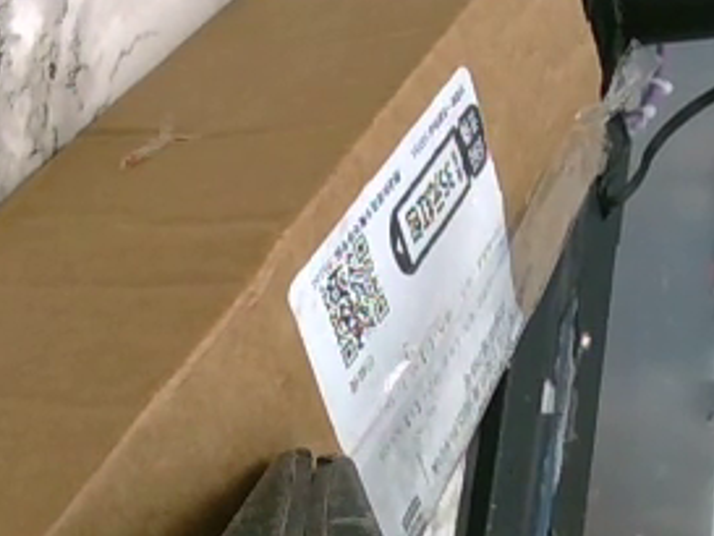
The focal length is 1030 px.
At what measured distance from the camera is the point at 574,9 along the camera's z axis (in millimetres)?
256

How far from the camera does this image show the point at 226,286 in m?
0.140

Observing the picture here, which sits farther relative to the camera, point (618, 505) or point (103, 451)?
point (618, 505)

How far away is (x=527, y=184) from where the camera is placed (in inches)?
8.94

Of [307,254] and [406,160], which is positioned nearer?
[307,254]

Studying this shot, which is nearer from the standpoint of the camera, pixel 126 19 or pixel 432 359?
pixel 432 359

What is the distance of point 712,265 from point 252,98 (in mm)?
696

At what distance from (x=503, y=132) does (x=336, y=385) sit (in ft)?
0.265

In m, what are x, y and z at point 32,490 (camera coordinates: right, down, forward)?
(-0.036, 0.025, 0.112)

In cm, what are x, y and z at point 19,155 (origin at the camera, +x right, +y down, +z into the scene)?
(-6.5, -2.1, 19.8)

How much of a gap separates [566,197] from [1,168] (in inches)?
5.04

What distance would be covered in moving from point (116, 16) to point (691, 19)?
36.1 cm

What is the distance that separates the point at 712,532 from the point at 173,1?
0.754 meters

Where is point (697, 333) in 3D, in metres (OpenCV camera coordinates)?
(0.258, 0.050, 0.774)

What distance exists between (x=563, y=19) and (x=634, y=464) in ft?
1.391

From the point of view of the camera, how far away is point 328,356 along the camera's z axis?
157 mm

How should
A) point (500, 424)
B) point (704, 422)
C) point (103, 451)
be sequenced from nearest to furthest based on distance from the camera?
1. point (103, 451)
2. point (500, 424)
3. point (704, 422)

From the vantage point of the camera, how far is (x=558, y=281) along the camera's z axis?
483 millimetres

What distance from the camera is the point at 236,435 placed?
0.445ft

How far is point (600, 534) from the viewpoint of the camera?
0.552 m

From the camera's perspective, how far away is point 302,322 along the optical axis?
0.493 feet

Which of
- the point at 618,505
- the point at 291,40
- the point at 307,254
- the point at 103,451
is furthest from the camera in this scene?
the point at 618,505

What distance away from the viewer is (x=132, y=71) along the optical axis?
0.226 metres
